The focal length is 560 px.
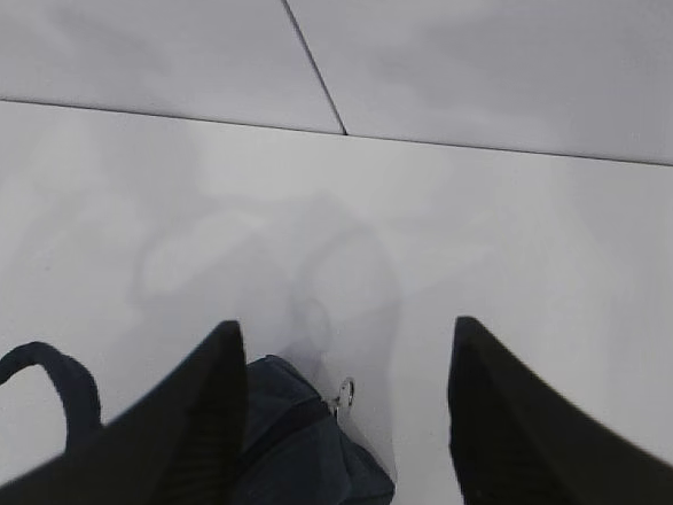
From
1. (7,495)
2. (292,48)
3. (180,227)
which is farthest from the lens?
(180,227)

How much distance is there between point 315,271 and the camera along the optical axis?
460 millimetres

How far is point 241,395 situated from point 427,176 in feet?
1.212

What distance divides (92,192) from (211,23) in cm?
24.9

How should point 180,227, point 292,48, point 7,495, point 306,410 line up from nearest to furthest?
1. point 7,495
2. point 306,410
3. point 292,48
4. point 180,227

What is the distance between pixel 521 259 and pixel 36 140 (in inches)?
18.99

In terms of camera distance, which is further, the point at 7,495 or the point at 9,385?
the point at 9,385

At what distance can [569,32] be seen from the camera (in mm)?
284

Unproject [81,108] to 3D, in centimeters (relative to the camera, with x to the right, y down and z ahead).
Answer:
(-25.7, -14.6, 57.5)

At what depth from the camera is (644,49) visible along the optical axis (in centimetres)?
28.2

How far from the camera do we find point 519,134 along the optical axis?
0.399 metres

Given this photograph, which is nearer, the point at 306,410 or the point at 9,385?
the point at 306,410

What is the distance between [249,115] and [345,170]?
3.80 inches

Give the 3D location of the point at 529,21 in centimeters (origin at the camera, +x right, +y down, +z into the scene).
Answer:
(9.8, -11.7, 28.3)

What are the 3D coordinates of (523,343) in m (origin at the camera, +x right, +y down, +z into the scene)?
(0.134, 0.065, 0.403)

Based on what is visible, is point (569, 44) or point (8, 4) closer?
point (569, 44)

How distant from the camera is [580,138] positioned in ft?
1.257

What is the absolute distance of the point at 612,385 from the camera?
38.0cm

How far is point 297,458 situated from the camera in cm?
24.0

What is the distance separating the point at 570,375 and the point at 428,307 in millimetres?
108

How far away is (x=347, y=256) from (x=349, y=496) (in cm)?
19.8

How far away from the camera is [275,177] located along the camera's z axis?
0.496 m

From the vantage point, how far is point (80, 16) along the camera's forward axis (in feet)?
1.297
